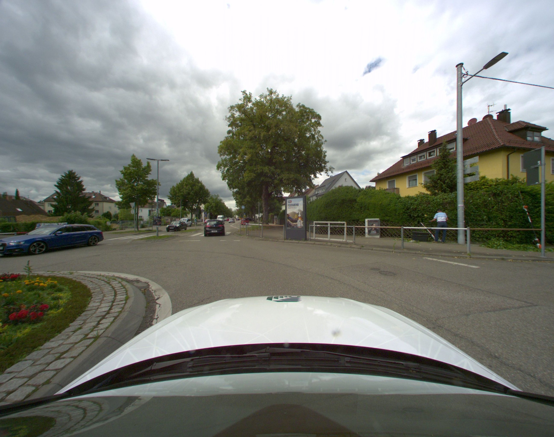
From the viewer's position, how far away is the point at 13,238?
10.1 meters

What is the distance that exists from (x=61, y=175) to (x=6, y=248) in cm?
9137

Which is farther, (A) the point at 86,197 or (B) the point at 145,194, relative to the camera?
(A) the point at 86,197

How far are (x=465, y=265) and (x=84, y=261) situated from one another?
13201 millimetres

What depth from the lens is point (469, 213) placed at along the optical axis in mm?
10139

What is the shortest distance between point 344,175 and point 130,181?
139ft

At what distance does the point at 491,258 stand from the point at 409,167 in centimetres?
2181

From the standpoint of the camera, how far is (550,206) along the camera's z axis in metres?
9.24

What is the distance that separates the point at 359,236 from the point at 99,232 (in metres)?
17.0

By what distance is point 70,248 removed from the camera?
12295 mm

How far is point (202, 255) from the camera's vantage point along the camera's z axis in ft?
28.9

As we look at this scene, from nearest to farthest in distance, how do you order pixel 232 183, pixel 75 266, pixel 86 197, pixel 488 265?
pixel 488 265 < pixel 75 266 < pixel 232 183 < pixel 86 197

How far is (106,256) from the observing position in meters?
9.04

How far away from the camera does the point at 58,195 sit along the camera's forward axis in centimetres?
7289

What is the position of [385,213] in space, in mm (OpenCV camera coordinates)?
(6185, -231, 12269)

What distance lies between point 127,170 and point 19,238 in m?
17.4

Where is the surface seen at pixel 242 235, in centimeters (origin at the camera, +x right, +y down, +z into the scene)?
(-290, 139, 1570)

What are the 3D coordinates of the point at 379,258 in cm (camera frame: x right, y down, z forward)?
(334, 139, 705)

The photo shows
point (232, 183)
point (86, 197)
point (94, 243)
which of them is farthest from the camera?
point (86, 197)

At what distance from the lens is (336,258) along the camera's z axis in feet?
24.1

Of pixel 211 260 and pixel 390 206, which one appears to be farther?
pixel 390 206

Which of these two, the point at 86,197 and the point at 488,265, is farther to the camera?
the point at 86,197

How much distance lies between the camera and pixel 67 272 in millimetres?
5833
